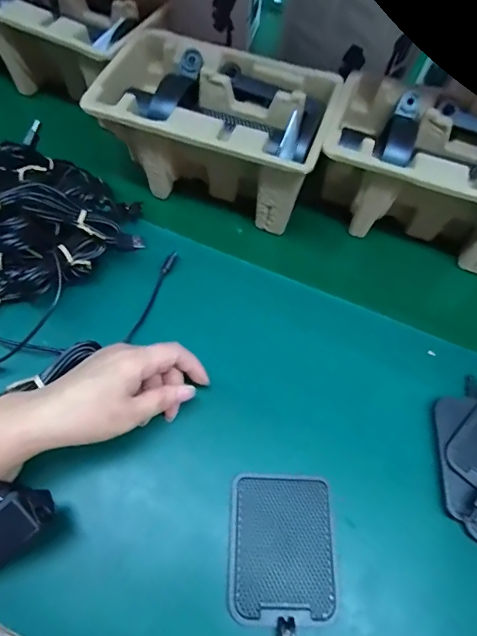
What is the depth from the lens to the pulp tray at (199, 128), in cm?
44.8
